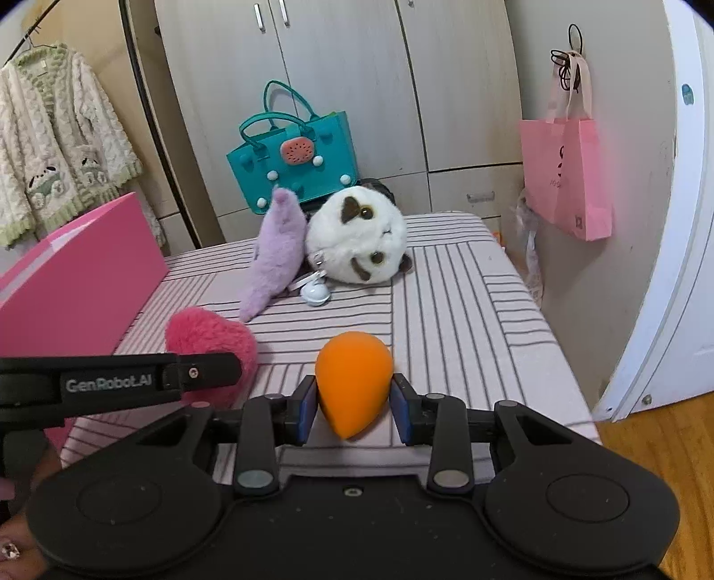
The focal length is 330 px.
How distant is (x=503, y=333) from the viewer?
0.194 m

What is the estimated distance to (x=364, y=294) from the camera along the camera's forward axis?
0.832ft

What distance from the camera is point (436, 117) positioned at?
0.856m

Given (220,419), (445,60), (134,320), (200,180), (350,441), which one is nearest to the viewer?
(220,419)

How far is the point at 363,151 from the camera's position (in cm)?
92.5

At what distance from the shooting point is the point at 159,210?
1.107 metres

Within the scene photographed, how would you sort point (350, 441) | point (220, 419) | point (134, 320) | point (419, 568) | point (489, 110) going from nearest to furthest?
point (419, 568) < point (220, 419) < point (350, 441) < point (134, 320) < point (489, 110)

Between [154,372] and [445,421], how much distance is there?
0.343 feet

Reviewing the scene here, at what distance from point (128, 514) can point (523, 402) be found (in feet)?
0.561

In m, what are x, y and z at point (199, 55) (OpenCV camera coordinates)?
(-0.454, -0.758, 0.695)

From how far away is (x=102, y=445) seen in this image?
0.168 m

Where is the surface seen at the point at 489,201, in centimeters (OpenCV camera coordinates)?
(46.8, -36.6, 102.1)

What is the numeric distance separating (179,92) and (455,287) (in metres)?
1.030

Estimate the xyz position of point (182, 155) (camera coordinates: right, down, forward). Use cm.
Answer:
(-64.7, -59.0, 104.9)

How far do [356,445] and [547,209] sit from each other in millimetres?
816

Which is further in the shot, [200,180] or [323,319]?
[200,180]

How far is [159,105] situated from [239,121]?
412mm

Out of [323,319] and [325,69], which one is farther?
[325,69]

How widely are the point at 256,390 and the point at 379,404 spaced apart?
9.1 cm

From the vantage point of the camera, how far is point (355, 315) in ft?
0.772

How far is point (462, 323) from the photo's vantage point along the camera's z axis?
0.209 meters

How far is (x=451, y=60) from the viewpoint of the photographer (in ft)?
2.429
